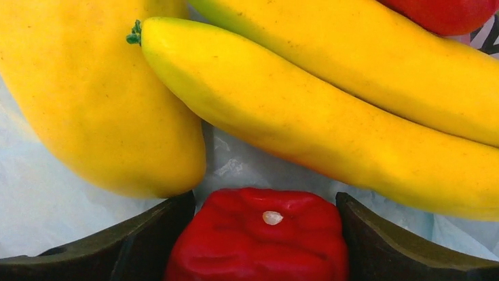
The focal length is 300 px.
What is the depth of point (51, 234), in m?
0.154
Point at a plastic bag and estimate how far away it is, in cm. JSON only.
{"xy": [45, 209], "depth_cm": 15.1}
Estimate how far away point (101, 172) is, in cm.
10.9
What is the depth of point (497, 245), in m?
0.165
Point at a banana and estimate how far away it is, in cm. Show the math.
Pixel: (447, 175)
Edges: (322, 173), (355, 97)
Apparent span = sqrt((355 - 322)**2 + (173 - 97)**2) = 83 px
Actual span ~ 3.1 cm
Depth = focal length * actual span / apparent span = 300 * 3.1 / 83 = 11.2 cm
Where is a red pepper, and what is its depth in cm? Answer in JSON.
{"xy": [256, 268], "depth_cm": 9.1}
